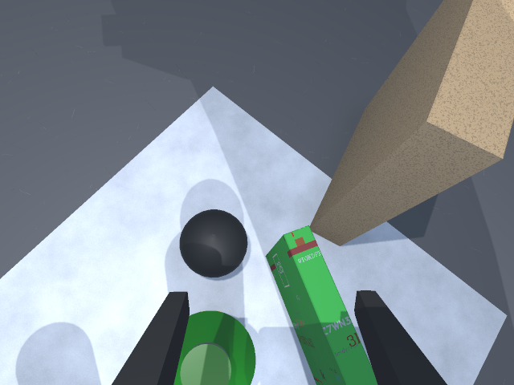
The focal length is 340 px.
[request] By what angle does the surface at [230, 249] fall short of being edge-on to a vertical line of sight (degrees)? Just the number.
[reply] 54
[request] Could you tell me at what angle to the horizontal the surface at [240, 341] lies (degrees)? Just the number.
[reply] 53
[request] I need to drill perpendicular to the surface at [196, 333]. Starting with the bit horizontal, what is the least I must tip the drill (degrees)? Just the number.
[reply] 37
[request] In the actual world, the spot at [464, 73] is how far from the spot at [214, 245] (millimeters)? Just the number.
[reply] 222
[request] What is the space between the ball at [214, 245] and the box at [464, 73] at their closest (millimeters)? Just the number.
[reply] 74
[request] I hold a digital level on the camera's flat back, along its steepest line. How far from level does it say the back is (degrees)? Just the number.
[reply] 20
